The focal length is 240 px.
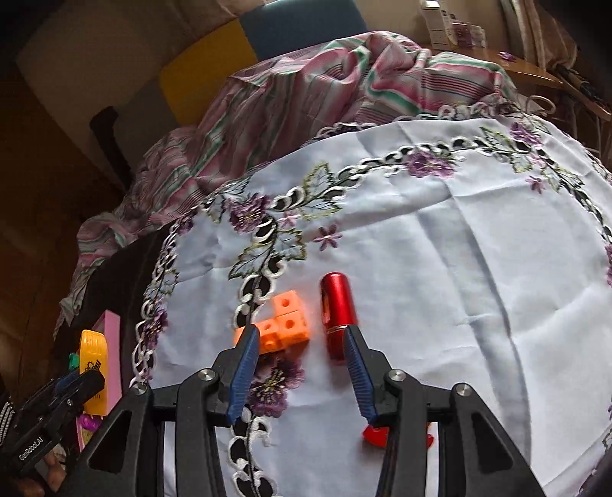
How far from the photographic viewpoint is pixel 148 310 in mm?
286

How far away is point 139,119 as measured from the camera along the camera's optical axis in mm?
657

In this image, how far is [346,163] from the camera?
276 mm

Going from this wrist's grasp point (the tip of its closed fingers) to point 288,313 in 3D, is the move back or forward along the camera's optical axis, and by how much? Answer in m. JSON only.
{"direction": "forward", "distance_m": 0.057}

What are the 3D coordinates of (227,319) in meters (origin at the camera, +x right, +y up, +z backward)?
(-0.074, -0.054, -0.227)

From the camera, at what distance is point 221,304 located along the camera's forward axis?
0.240 meters

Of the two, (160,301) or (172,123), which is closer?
(160,301)

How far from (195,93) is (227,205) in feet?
2.126

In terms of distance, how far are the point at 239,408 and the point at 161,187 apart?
0.643 m

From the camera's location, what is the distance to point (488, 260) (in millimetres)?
152

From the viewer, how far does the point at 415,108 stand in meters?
0.268

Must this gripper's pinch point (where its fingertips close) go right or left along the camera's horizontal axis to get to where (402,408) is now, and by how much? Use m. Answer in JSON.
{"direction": "right", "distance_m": 0.030}

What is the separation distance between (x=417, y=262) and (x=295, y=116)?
0.348 meters

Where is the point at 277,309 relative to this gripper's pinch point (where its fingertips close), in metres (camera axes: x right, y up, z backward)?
(-0.020, 0.001, -0.061)

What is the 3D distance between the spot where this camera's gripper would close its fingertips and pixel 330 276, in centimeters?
6.8

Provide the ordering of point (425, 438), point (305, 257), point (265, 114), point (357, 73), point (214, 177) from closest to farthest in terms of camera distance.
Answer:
1. point (425, 438)
2. point (305, 257)
3. point (357, 73)
4. point (265, 114)
5. point (214, 177)

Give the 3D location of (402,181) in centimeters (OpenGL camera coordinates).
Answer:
(11.1, 9.4, -22.8)

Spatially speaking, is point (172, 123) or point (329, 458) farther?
point (172, 123)

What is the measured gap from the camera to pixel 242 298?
0.235 m

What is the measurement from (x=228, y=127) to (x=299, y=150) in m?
0.292

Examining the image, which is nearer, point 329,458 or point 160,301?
point 329,458

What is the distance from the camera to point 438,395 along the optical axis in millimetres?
64

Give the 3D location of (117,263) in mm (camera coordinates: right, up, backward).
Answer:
(-454, 10, -454)

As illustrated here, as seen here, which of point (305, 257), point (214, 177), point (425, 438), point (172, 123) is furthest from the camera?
point (172, 123)

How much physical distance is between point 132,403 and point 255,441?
139 mm

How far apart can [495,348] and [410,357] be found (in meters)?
0.069

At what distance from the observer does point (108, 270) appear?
18.60 inches
